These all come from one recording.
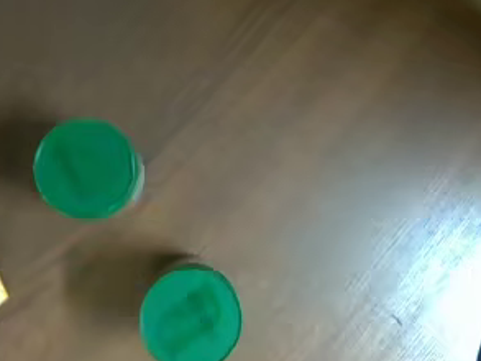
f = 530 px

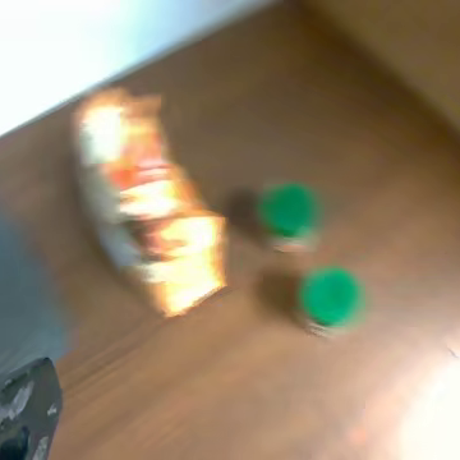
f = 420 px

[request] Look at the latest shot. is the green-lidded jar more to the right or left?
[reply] right
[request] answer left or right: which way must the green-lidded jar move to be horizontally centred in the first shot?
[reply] right
